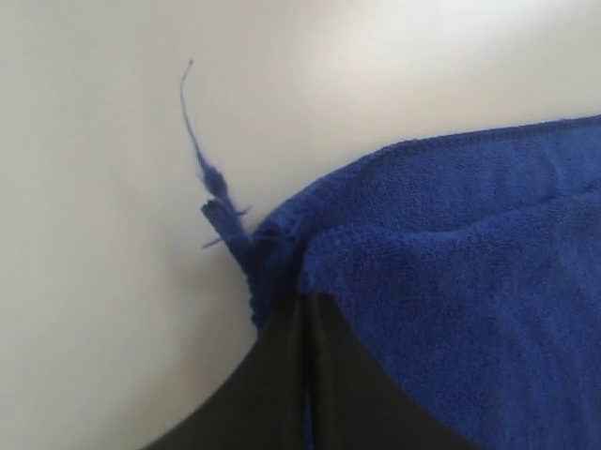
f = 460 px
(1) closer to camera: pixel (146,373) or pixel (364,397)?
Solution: Pixel (364,397).
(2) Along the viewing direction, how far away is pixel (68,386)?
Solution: 5.0 in.
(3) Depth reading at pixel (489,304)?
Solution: 7.0 in.
